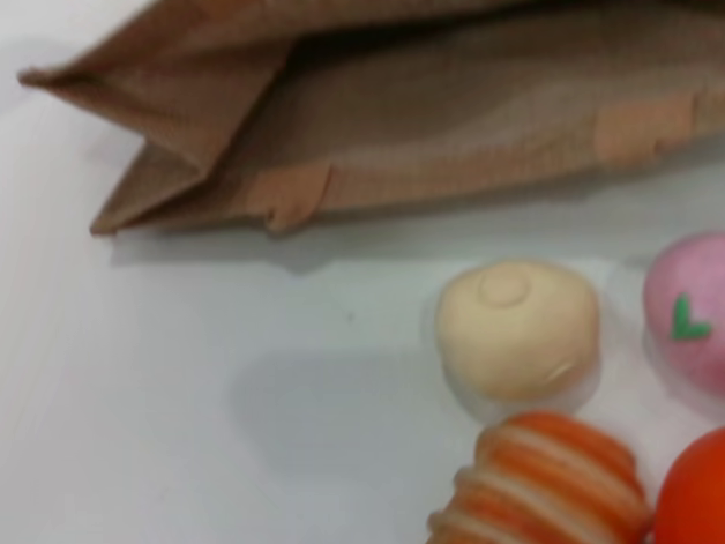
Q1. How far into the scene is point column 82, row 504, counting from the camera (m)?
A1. 0.274 metres

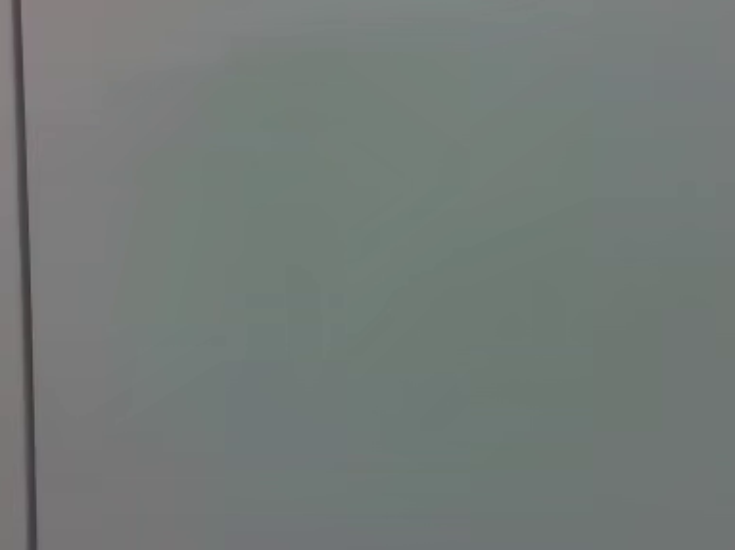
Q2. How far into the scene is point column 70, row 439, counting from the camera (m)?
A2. 0.425 metres

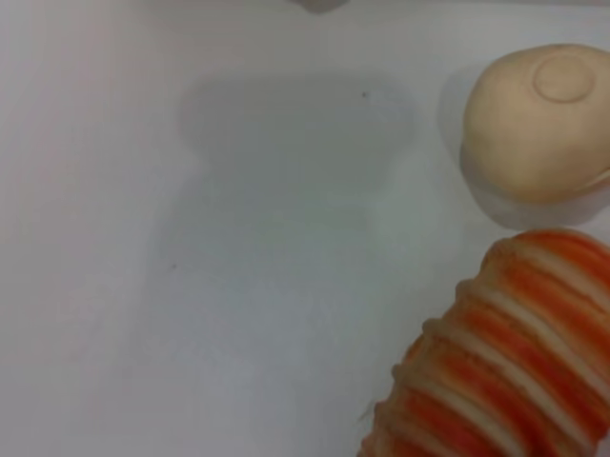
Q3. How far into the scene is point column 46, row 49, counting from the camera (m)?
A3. 0.273 metres

